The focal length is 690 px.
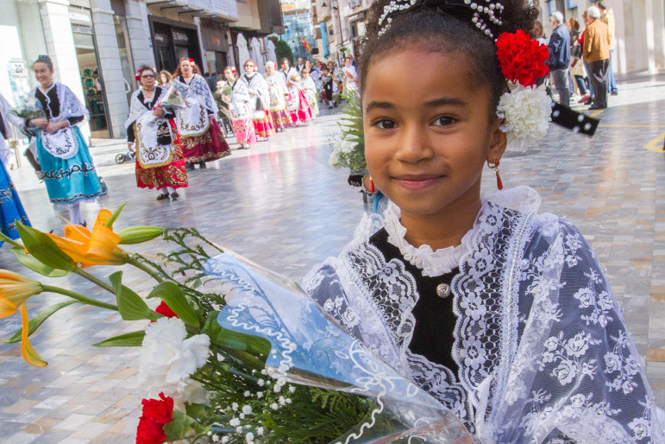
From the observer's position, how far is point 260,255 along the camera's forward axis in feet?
20.3

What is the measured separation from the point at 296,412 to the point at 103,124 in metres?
21.6

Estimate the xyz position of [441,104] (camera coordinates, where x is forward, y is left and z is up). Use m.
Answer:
(1.27, -0.20, 0.22)

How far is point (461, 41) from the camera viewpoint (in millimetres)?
1314

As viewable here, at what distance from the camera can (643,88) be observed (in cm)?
1691

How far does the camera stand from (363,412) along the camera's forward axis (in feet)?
3.44

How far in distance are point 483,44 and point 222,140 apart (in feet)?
39.7

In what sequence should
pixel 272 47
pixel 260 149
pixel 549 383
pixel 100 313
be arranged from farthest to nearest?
pixel 272 47 > pixel 260 149 > pixel 100 313 > pixel 549 383

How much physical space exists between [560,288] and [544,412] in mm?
225

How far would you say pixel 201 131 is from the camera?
39.5 ft

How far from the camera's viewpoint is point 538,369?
1.23 metres

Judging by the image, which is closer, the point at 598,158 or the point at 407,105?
the point at 407,105

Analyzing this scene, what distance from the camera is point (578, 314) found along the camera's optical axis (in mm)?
1232

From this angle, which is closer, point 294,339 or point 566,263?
point 294,339

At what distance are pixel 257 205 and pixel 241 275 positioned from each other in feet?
25.3

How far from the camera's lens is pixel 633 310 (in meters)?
3.89

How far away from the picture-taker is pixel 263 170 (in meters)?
11.8

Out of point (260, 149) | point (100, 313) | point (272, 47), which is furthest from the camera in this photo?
point (272, 47)

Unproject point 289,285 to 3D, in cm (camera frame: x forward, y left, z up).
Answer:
(115, 7, -10)

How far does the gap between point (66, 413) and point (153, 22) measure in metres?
23.7

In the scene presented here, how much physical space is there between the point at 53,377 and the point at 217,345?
3.56 m

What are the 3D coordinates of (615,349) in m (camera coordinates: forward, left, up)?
(1.24, -0.52, -0.23)

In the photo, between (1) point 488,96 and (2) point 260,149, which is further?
(2) point 260,149
